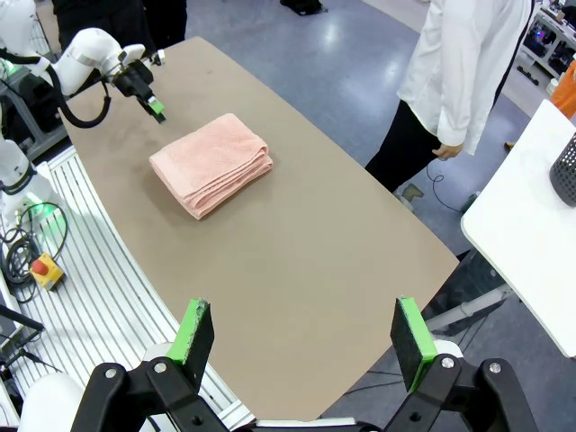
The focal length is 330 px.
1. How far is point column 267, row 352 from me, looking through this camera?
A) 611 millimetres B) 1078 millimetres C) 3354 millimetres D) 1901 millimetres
A
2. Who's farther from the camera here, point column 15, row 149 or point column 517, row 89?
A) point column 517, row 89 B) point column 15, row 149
A
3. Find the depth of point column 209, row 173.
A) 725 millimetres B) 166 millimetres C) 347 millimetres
A
